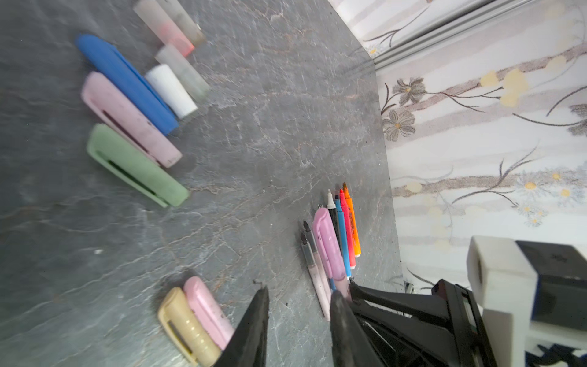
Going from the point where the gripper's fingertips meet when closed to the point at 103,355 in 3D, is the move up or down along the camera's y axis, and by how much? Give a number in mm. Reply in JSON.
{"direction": "down", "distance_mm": 33}

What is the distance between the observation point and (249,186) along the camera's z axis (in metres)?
0.194

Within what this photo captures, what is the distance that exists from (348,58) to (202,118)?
408mm

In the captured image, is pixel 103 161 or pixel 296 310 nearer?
pixel 103 161

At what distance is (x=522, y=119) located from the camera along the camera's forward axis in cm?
52.3

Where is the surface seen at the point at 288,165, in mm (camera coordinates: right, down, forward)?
(-11, -18, 245)

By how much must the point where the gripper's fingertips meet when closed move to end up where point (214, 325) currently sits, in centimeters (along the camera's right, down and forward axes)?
(-5.7, 4.0, 4.3)

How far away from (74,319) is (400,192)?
0.761 m

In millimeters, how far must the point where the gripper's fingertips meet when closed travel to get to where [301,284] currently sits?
155

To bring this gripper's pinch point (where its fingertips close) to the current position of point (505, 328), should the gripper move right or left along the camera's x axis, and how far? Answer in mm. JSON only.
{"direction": "right", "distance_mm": 117}

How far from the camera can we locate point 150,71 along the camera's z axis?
13.9 centimetres

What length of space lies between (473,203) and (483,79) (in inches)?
12.68

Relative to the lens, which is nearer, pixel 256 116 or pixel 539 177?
pixel 256 116

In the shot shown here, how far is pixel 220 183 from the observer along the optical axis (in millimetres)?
170

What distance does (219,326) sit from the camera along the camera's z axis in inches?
5.57

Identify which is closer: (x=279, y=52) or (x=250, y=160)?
(x=250, y=160)

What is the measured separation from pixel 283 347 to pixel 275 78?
0.272 m

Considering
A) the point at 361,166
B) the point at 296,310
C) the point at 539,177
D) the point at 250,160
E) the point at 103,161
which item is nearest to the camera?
the point at 103,161

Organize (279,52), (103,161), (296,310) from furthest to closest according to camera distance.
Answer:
(279,52) → (296,310) → (103,161)

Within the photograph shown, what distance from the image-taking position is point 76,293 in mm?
101

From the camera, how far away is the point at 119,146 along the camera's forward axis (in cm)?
11.4

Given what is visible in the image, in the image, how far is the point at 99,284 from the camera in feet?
0.352

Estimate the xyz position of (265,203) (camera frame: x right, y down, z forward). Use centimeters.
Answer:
(-3.3, 2.1, 20.8)

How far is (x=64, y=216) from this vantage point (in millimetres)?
101

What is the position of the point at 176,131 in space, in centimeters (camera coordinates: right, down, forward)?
(-8.7, -3.4, 14.8)

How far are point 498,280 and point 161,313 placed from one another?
18.9 centimetres

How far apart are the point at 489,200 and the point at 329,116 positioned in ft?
1.820
